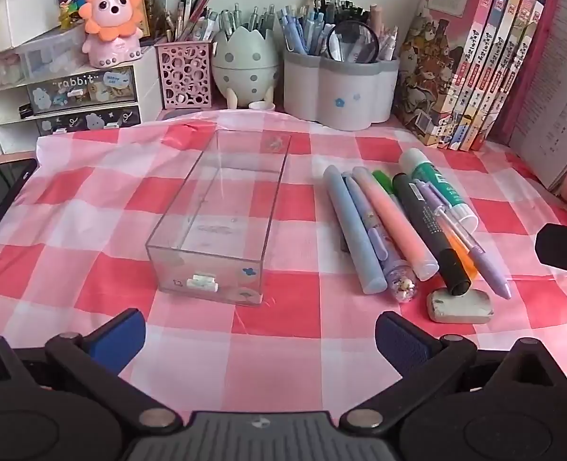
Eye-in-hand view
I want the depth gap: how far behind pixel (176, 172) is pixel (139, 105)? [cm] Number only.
4.9
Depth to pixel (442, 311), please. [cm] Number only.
20.3
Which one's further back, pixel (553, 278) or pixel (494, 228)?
pixel (494, 228)
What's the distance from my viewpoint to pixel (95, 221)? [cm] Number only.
26.1
